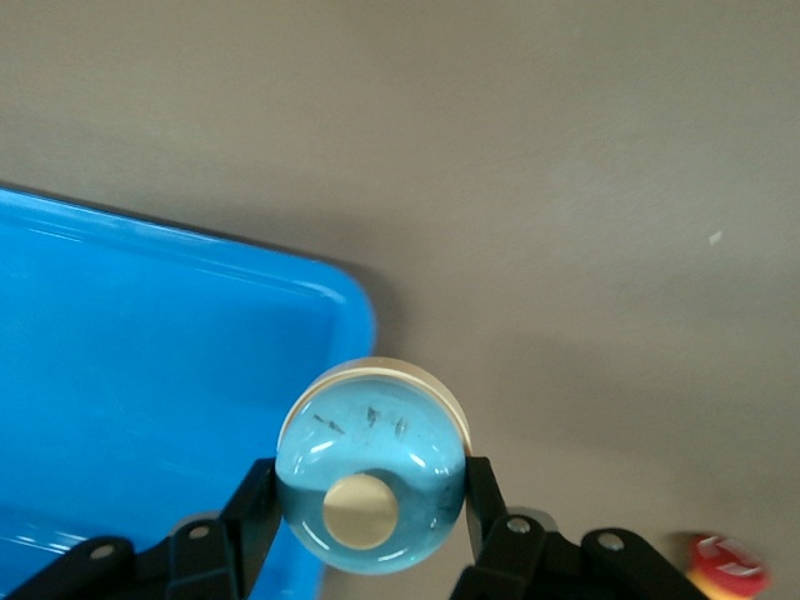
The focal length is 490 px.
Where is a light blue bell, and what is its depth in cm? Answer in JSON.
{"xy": [370, 463], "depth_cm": 12.9}
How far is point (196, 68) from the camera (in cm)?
27.4
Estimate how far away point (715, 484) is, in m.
0.29
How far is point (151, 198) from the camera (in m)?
0.29
